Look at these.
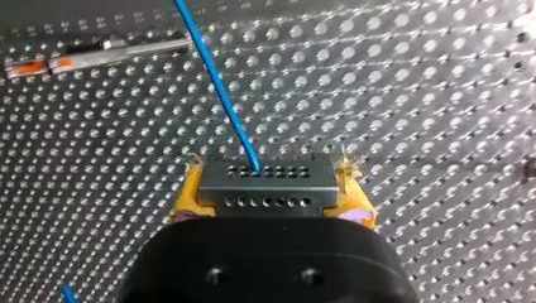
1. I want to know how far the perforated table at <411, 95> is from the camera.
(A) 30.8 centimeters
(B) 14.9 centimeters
A
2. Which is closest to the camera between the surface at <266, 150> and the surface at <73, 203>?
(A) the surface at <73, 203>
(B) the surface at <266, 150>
B
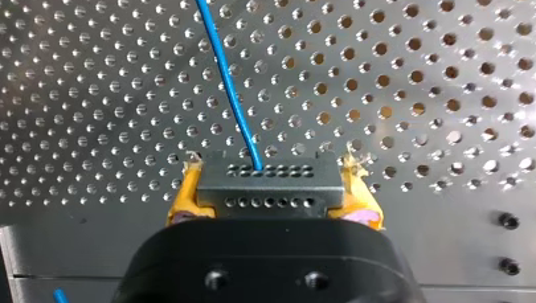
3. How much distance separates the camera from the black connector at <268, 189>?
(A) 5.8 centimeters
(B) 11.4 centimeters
B
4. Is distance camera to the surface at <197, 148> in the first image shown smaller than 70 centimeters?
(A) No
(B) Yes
B
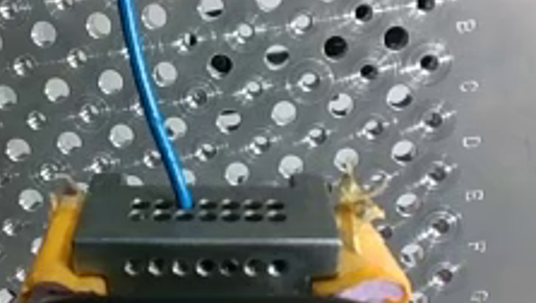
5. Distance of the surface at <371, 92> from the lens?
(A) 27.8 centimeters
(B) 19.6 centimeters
A
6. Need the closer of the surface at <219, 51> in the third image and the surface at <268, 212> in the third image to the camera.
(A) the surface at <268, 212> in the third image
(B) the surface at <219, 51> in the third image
A
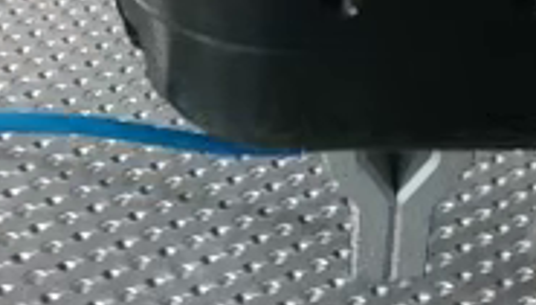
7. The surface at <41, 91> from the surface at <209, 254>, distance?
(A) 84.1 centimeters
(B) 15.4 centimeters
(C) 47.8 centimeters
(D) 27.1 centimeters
B
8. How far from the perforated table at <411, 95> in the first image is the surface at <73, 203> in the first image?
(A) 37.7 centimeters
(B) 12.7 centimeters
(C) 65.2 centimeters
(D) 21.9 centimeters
A
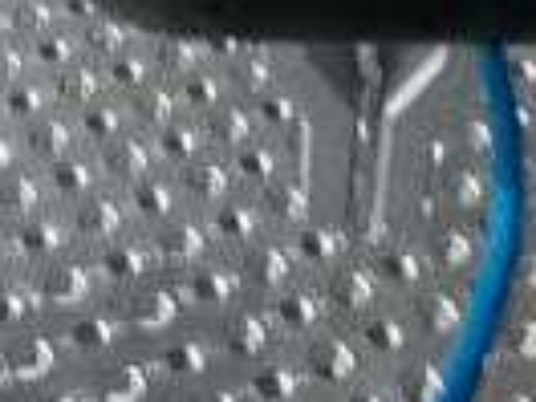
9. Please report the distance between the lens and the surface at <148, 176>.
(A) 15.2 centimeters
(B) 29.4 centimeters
B
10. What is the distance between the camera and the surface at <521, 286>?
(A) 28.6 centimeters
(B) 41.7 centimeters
A
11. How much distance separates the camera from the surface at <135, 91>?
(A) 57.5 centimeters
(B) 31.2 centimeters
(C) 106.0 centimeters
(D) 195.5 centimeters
B
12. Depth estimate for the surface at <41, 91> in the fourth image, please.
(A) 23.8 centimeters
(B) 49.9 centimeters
B
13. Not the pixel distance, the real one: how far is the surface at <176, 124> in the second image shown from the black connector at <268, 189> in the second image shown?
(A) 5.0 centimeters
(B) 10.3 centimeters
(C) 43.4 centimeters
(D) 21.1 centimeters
D
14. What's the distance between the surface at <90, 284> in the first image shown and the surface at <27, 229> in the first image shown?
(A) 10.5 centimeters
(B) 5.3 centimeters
A
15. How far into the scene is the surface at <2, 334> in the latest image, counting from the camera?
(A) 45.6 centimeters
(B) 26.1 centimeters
B
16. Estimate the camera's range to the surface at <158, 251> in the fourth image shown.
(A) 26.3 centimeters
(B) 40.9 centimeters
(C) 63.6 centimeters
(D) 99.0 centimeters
B
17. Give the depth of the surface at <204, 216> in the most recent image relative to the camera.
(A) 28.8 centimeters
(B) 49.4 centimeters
A
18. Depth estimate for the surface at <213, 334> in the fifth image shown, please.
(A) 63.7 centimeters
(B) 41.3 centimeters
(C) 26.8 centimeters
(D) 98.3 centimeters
C
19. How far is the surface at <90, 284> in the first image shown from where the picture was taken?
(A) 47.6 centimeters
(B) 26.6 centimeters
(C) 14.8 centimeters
A
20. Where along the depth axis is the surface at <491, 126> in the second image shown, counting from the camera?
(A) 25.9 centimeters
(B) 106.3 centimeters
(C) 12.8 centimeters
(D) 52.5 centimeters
A
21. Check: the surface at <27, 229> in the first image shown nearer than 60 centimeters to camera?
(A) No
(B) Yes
B
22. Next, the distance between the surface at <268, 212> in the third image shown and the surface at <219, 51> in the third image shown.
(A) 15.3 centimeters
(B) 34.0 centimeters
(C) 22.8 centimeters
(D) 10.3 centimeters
A
